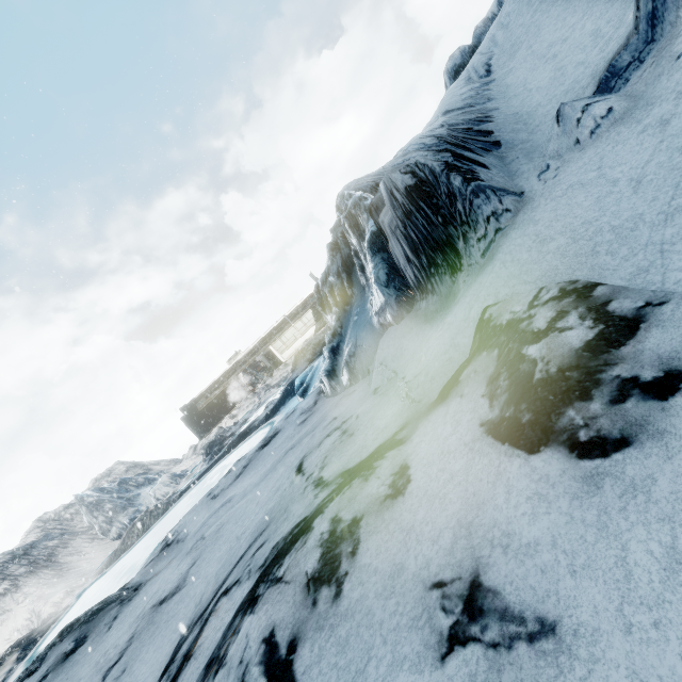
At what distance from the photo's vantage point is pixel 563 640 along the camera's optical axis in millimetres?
1531

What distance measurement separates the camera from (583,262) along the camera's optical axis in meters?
3.45

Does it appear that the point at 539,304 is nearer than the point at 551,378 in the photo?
No

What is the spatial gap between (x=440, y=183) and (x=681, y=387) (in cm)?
502

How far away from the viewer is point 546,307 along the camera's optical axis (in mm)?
3379

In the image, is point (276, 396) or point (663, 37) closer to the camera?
point (663, 37)

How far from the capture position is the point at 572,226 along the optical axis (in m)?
3.87

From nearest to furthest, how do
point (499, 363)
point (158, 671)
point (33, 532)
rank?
point (499, 363), point (158, 671), point (33, 532)

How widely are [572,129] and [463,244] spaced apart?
6.85 feet

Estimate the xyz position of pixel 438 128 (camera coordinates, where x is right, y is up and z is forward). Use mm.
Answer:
(2036, 4440, 7121)

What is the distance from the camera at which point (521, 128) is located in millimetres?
6145

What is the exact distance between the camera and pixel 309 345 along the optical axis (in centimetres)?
2808

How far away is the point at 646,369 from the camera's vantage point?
2.21 meters

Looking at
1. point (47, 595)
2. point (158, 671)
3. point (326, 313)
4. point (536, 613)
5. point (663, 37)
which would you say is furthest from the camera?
point (47, 595)

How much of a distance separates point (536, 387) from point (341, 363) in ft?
25.5

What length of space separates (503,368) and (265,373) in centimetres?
4924

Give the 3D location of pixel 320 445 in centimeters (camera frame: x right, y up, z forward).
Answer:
(-42, -212, 689)

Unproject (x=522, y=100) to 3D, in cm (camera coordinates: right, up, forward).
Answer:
(355, 470, 667)

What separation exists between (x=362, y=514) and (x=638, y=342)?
8.52ft

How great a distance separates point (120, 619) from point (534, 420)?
1000 cm

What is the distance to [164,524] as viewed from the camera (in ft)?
60.2

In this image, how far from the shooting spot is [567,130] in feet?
15.3

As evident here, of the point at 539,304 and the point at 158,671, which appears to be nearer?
the point at 539,304
